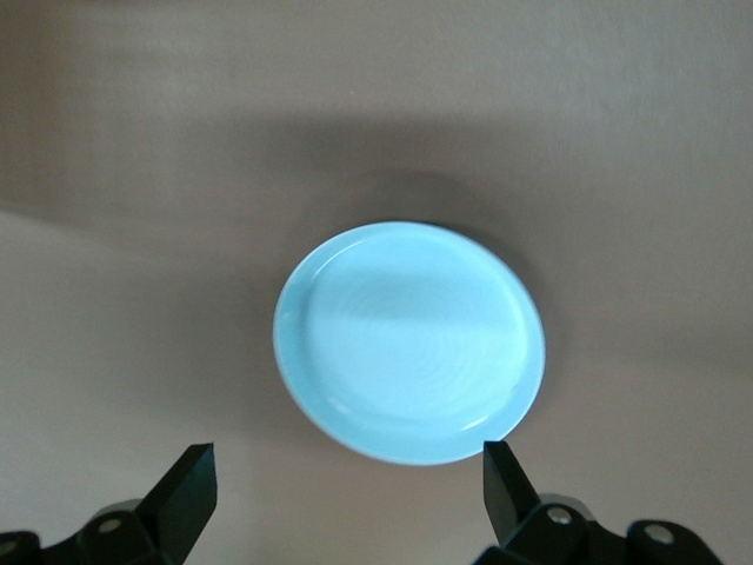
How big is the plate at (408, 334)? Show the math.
Actual size ≈ 18.8 cm
Opposite edges: (274, 343), (544, 343)
Apparent size = 544 - 274 = 270 px
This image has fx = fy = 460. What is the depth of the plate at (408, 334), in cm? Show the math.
Depth = focal length × actual size / apparent size = 460 × 18.8 / 270 = 32.0 cm
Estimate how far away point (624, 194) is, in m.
0.264
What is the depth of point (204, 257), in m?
0.340
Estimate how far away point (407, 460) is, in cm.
34.3
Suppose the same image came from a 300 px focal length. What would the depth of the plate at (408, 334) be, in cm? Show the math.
Depth = focal length × actual size / apparent size = 300 × 18.8 / 270 = 20.9 cm
